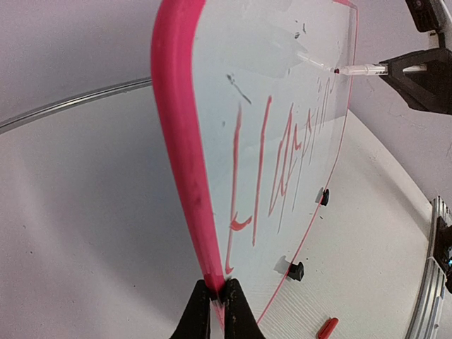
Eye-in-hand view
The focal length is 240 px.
- Which vertical direction in the image is the whiteboard located at (253, 125) from the marker located at (371, 68)? Answer up or down.
= down
- Destination is the marker located at (371, 68). Moving the whiteboard located at (253, 125) there: closer to the camera or farther from the camera?
= farther
- The whiteboard located at (253, 125) doesn't move. Which way, right or left, does the marker located at (371, 68) need to travel in the image to reach it?
= left
